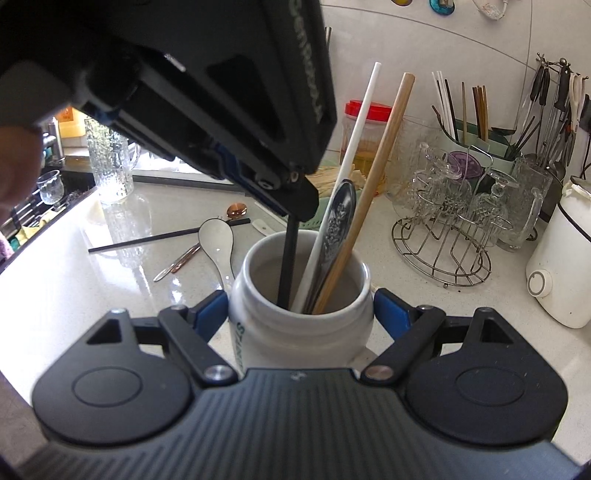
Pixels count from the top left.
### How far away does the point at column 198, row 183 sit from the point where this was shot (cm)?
Around 45.4 cm.

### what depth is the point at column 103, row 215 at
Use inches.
Around 14.5 in.

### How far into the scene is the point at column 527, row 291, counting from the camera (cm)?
Around 30.4 cm.

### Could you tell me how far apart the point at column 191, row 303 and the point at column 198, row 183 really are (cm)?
Around 25.7 cm.

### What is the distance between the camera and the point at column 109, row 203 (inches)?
Around 15.7 in.

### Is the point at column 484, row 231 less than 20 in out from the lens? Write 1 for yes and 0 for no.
1

